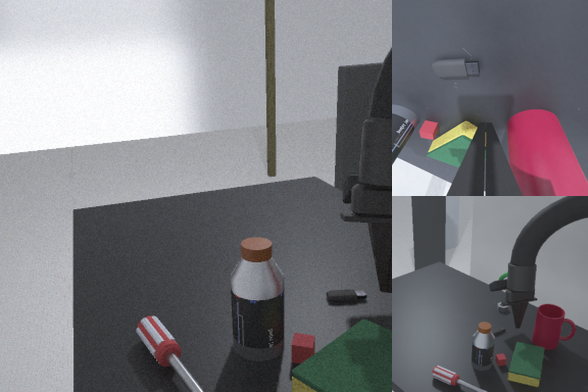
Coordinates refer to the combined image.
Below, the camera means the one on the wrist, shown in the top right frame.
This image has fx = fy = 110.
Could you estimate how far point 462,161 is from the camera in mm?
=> 80 millimeters
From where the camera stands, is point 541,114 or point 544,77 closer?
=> point 544,77
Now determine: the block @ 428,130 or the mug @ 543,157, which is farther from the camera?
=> the block
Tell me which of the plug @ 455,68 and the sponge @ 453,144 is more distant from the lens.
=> the sponge
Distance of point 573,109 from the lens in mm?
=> 147 millimeters
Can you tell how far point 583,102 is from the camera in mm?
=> 138 millimeters
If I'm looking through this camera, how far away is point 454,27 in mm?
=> 91 millimeters
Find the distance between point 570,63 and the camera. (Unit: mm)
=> 107 millimeters
